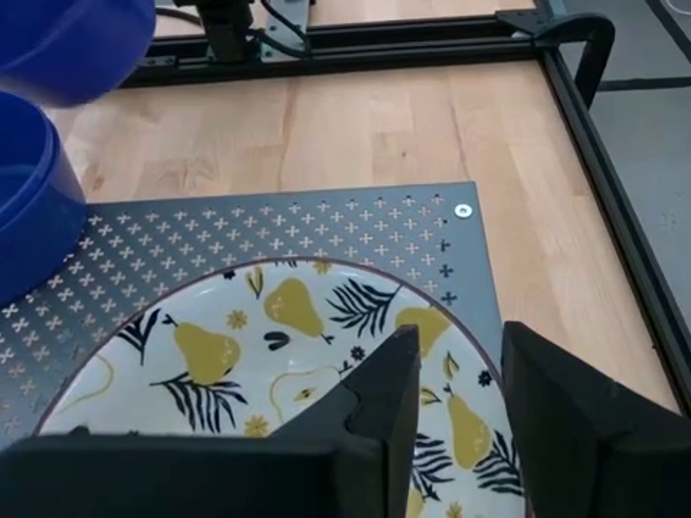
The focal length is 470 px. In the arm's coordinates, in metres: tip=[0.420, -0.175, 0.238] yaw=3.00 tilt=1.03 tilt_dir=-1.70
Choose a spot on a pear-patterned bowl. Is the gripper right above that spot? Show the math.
Pear-patterned bowl: at (231, 354)
Where the gripper would land: (447, 405)
Error right in the image ~ -0.068 m
Error up in the image ~ 0.016 m
Image right, in the arm's axes = (cos(yaw), sin(yaw)) = (cos(3.00), sin(3.00)) = (-0.990, 0.141)
Image up, in the arm's axes = (-sin(yaw), cos(yaw)) = (-0.141, -0.990)
Move = error right * image right + error up * image up = -0.068 * (-0.990, 0.141) + 0.016 * (-0.141, -0.990) = (0.065, -0.025) m
Target = tip + move = (0.420, -0.175) + (0.065, -0.025) = (0.485, -0.200) m
Length of the move = sqrt(0.065**2 + (-0.025)**2) = 0.070 m
Lined up (within 0.02 m)? 0.070 >= 0.02, so no
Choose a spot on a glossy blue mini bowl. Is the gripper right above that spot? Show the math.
Glossy blue mini bowl: at (16, 202)
Where the gripper would land: (447, 405)
Error right in the image ~ -0.182 m
Error up in the image ~ 0.090 m
Image right, in the arm's axes = (cos(yaw), sin(yaw)) = (cos(3.00), sin(3.00)) = (-0.990, 0.141)
Image up, in the arm's axes = (-sin(yaw), cos(yaw)) = (-0.141, -0.990)
Move = error right * image right + error up * image up = -0.182 * (-0.990, 0.141) + 0.090 * (-0.141, -0.990) = (0.167, -0.115) m
Target = tip + move = (0.420, -0.175) + (0.167, -0.115) = (0.587, -0.290) m
Length of the move = sqrt(0.167**2 + (-0.115)**2) = 0.203 m
Lined up (within 0.02 m)? 0.203 >= 0.02, so no
